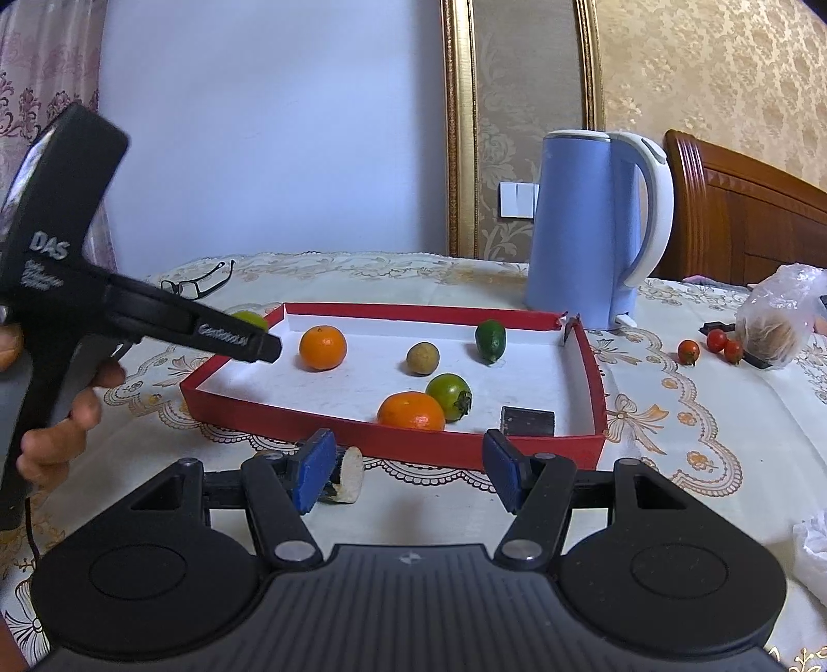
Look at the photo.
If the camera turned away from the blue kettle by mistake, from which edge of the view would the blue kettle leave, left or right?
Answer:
right
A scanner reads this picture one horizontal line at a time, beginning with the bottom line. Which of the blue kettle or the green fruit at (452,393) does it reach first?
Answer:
the green fruit
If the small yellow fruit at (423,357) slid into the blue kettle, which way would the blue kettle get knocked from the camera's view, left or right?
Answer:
right
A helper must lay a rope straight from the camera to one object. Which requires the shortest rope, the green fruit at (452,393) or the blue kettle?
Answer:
the green fruit
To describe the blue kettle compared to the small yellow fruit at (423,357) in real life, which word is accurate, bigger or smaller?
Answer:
bigger
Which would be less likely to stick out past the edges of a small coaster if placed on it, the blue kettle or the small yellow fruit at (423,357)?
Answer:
the small yellow fruit
